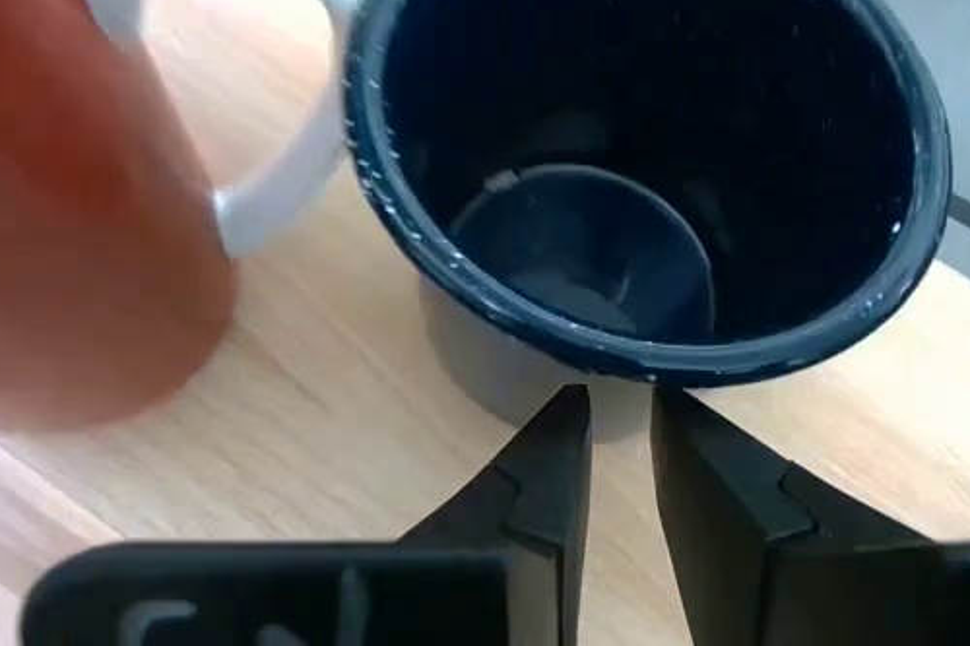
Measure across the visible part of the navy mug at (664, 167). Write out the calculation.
Real span ≈ 9.1 cm
Edge pixels: (355, 167), (949, 167)
Span in pixels = 949 - 355 = 594 px
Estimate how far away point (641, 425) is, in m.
0.175
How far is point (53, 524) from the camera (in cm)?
14.7
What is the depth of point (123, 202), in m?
0.106
